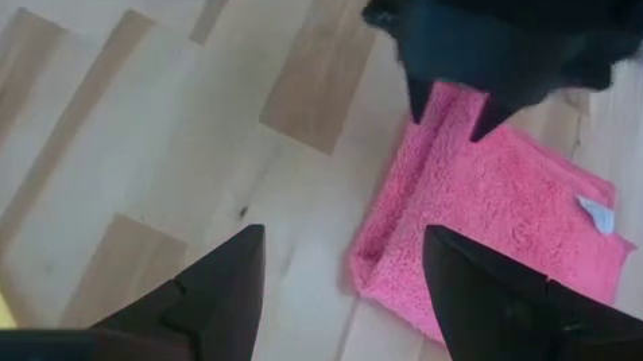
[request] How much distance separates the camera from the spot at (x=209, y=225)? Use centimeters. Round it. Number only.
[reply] 22
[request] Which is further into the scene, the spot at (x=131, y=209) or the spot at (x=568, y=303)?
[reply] spot at (x=131, y=209)
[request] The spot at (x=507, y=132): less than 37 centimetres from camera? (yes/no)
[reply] yes
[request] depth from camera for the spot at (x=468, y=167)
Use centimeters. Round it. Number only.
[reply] 27
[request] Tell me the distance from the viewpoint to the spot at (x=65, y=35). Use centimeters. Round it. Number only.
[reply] 21
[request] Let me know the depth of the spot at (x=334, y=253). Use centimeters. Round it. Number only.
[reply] 24
